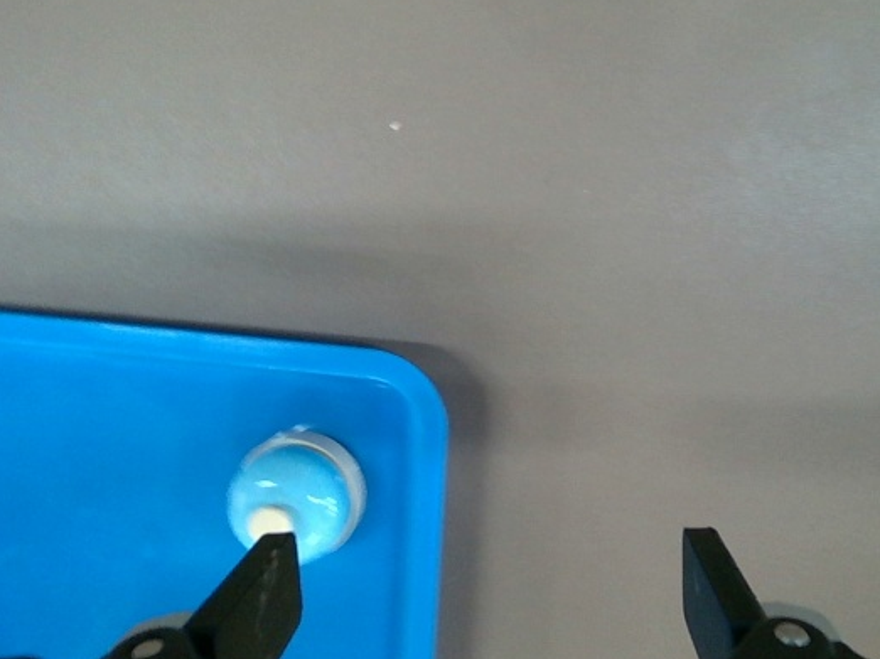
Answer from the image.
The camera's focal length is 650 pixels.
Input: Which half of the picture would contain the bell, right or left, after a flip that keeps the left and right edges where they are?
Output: Left.
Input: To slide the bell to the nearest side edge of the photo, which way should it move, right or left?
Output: Left.
